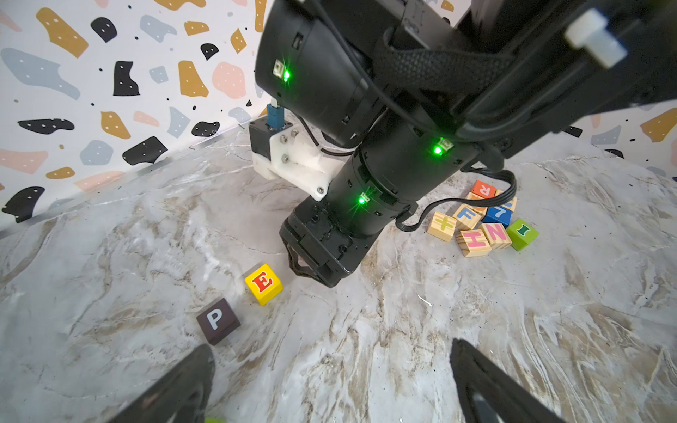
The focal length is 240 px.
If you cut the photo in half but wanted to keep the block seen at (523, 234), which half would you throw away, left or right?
Left

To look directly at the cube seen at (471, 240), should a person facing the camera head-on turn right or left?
Left

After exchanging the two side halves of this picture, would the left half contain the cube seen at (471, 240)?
Yes

